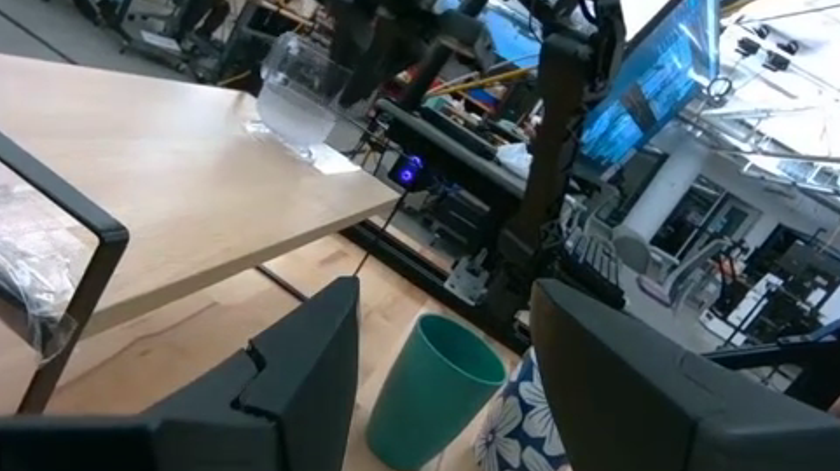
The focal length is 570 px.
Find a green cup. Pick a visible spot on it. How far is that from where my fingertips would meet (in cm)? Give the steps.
Where the fingertips would meet: at (448, 302), depth ≈ 11.0 cm
Green cup: at (447, 374), depth ≈ 40.1 cm
Ahead = object depth - fingertip depth = 40.1 - 11.0 = 29.1 cm
Right of the fingertips ≈ 2.7 cm
Down from the fingertips ≈ 10.2 cm
Total distance = √(ahead² + right² + down²) = √(29.1² + 2.7² + 10.2²) = 31.0 cm
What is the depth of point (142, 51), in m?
3.56
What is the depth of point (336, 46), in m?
0.44
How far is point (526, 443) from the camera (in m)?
0.46
